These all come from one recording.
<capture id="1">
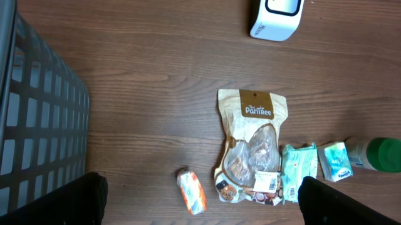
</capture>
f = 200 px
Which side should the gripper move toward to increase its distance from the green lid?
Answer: Left.
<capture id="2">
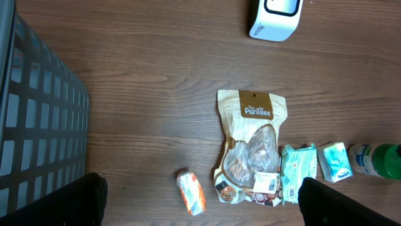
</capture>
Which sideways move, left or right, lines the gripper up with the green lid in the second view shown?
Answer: Right.
